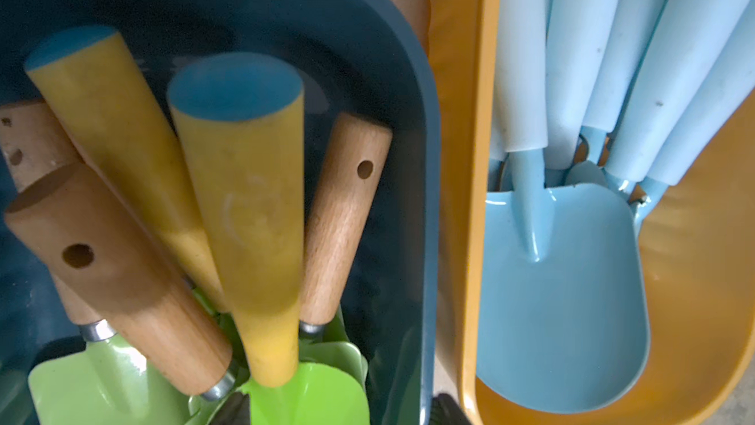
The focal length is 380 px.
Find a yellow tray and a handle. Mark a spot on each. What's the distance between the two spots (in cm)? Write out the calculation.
Yellow tray: at (710, 239), depth: about 19.7 cm
Handle: at (67, 217), depth: about 9.4 cm
Difference across the image: about 25.6 cm
Depth difference = 19.7 - 9.4 = 10.3 cm
Total distance = sqrt(difference across the image^2 + depth difference^2) = sqrt(25.6^2 + 10.3^2) = 27.6 cm
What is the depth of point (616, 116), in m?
0.176
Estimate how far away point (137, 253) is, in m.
0.108
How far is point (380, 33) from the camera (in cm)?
11.7
